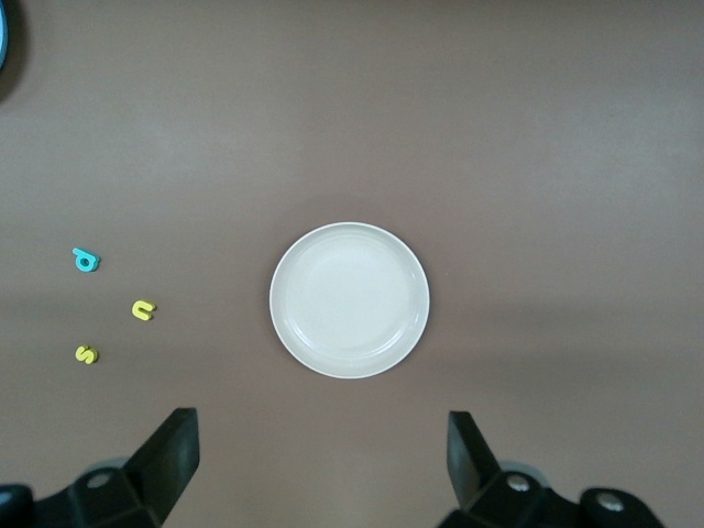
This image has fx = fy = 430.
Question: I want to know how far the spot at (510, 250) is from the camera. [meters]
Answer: 0.538

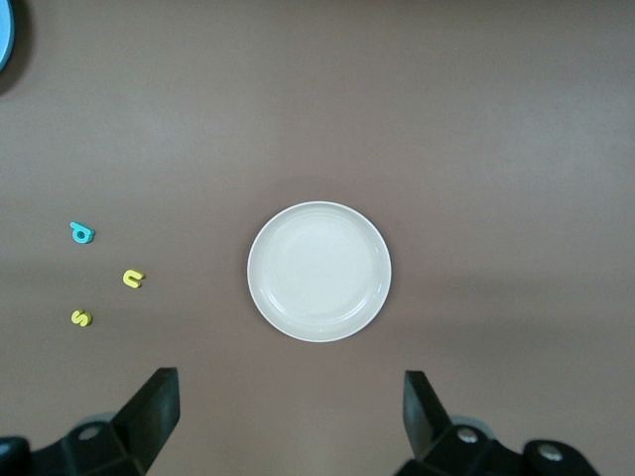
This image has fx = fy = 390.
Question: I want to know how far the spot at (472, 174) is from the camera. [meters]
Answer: 0.530

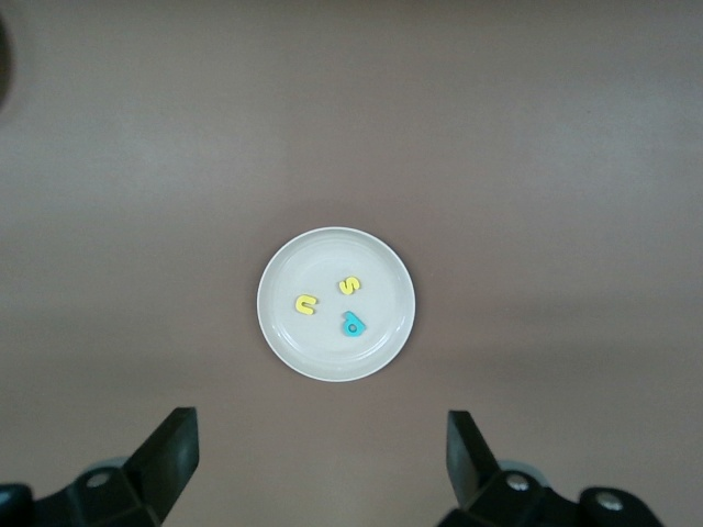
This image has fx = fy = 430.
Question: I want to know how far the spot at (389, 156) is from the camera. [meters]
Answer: 0.532

